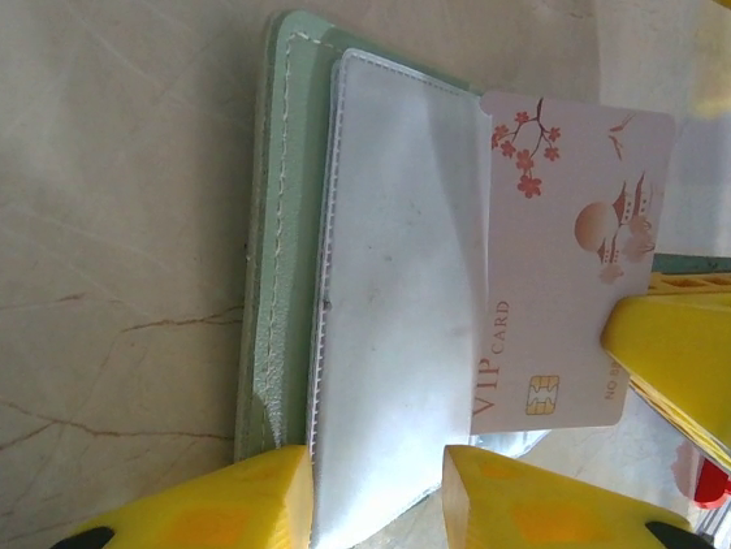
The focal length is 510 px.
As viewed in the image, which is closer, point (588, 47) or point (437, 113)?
point (437, 113)

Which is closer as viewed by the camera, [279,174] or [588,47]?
[279,174]

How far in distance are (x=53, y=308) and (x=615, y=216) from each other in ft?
0.405

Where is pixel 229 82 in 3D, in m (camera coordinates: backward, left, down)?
(-0.081, 0.021, -0.030)

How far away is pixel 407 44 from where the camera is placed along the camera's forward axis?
0.108 m

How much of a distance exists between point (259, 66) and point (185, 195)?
0.080ft

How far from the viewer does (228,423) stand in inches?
3.53

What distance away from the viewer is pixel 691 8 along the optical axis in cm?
23.7

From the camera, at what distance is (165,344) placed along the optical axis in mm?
80

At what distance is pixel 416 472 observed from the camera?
11.6cm

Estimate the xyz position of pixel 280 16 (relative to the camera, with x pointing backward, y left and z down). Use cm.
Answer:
(-8.2, 1.4, -4.2)

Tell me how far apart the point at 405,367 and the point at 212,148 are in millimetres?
57

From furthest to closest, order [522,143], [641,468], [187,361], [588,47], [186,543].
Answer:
[641,468] → [588,47] → [522,143] → [187,361] → [186,543]

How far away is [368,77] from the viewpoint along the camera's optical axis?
0.088 meters

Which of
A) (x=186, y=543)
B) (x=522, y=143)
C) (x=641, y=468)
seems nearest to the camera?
(x=186, y=543)

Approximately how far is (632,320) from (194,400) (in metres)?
0.110

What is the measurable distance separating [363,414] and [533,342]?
0.178 feet

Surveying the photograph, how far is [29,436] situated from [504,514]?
0.064 metres

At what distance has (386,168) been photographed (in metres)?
0.094

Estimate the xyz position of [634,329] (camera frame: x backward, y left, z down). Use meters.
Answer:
(-0.132, -0.070, 0.014)

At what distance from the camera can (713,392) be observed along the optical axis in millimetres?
121

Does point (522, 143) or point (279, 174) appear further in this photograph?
point (522, 143)

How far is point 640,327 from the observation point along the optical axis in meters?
0.131
